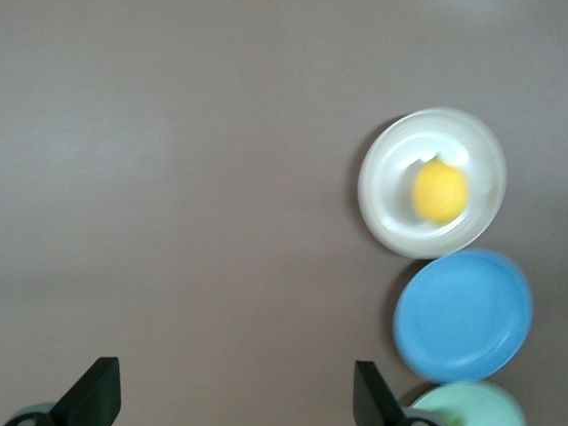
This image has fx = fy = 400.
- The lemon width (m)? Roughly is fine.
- 0.07 meters.
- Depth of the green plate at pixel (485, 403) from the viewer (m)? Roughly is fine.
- 0.61 meters.
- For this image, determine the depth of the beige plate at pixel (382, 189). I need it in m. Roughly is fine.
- 0.55 meters.
